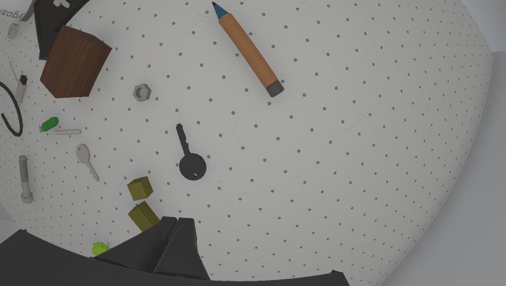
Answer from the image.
What's the distance from the claw tips to the nut at 137,92? ~146 mm
Is it an upward or downward move in the gripper's image to point at the block at 74,63? up
What's the hand-relative offset to the marker at 249,51? 40 mm to the right, then 111 mm up, then 89 mm forward
In the gripper's frame, where vertically is the spot at 191,158 compared with the gripper's line of pointing? 12 mm up
Relative to my fingertips, how far to the side is the block at 143,216? 75 mm to the left
The driver bit at 68,131 — depth? ~185 mm
Where's the driver bit at 68,131 relative to the claw, left or right? left
The block at 74,63, relative to the gripper: left side or right side? left
